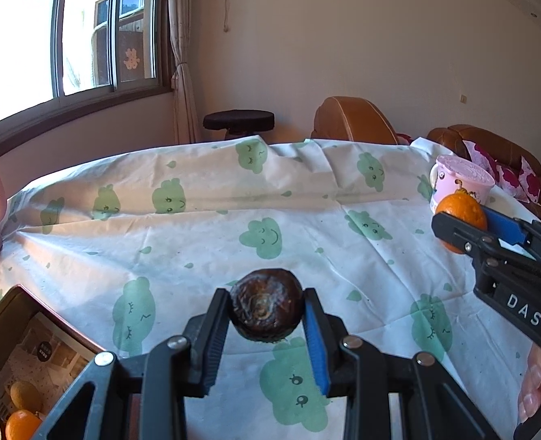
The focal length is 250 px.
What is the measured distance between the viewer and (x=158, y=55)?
163.9 centimetres

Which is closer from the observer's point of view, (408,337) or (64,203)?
(408,337)

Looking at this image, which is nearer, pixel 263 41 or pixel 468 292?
pixel 468 292

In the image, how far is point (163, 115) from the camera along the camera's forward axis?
6.104 ft

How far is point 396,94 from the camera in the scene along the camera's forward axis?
1973mm

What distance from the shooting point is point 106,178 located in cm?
28.4

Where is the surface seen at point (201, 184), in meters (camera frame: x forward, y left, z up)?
(0.302, 0.086, 0.045)

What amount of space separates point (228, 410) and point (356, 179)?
0.314 m

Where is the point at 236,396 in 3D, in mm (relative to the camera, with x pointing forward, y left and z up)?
(121, 20, -106)

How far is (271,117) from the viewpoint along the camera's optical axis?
1895mm

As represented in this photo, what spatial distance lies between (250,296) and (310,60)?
241.0 centimetres

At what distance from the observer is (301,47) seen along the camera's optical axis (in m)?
1.883

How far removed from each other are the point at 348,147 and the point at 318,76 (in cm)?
208.4

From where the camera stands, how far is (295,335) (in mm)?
161

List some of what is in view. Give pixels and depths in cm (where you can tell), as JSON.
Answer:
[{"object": "round dark-brown fruit", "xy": [266, 306], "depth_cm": 10.4}, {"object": "cloud-print cloth-covered worktop", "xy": [199, 247], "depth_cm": 24.1}, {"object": "dark box", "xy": [13, 361]}]

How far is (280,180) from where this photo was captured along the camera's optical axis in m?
0.316

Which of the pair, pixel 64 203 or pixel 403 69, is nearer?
pixel 64 203

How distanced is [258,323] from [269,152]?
0.270 metres
